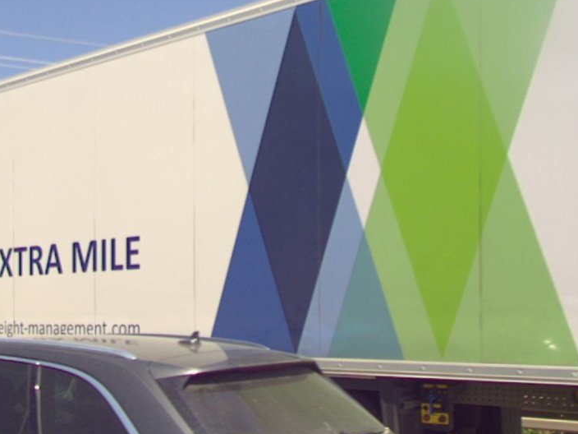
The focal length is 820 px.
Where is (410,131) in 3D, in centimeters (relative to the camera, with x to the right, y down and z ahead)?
(81, -56, 591)

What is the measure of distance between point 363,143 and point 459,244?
101cm

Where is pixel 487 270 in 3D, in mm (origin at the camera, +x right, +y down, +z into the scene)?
(1263, 348, 5542)

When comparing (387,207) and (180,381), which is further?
(387,207)

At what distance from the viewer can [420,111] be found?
5.87 m

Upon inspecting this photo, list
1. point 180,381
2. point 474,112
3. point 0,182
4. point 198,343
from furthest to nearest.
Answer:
point 0,182, point 474,112, point 198,343, point 180,381

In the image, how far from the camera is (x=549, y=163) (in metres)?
5.42

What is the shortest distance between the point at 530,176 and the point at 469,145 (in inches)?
18.4

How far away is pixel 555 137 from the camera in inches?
213

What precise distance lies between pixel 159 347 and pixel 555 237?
295cm

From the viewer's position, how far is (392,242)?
5894 mm

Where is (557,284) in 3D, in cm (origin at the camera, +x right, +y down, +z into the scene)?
(163, 42, 533)

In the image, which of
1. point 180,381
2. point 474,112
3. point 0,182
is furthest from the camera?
point 0,182

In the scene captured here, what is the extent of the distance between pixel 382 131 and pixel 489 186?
2.85 ft

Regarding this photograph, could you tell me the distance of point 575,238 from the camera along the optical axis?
531 centimetres

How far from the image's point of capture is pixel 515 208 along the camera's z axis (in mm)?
5529

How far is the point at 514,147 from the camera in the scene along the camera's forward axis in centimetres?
552

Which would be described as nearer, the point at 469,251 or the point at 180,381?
the point at 180,381

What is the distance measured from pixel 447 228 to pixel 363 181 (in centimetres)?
73

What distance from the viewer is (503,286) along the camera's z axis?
5.49 m

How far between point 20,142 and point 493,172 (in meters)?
4.80

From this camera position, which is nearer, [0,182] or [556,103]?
[556,103]

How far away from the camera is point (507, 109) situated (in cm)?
557
